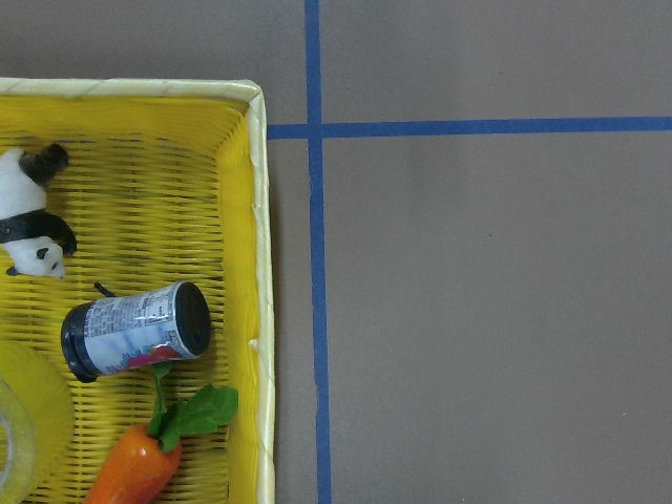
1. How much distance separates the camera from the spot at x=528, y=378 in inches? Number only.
13.8
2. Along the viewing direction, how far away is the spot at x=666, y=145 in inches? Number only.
13.5
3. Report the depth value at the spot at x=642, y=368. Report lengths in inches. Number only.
13.8
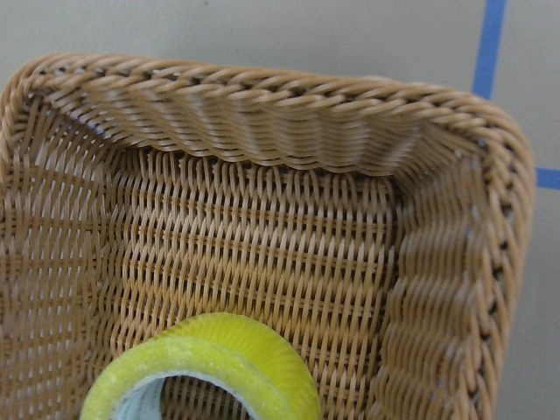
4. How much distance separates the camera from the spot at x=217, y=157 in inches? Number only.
9.2
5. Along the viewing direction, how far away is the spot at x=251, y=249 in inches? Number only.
9.0
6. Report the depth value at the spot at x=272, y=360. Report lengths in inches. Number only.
7.6
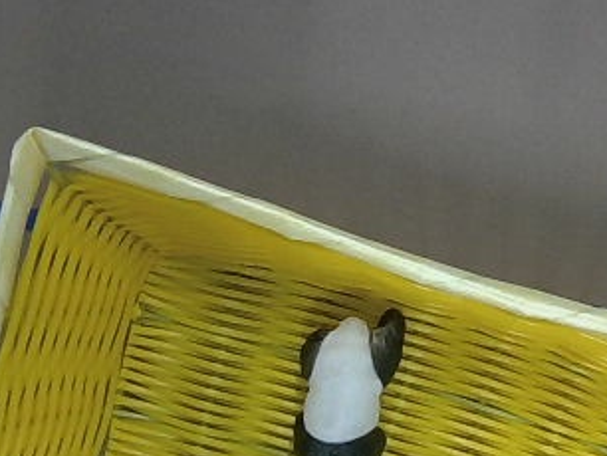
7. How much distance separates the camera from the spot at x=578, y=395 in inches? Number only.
14.7
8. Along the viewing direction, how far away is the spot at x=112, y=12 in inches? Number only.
15.4
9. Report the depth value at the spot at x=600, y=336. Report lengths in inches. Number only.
12.5
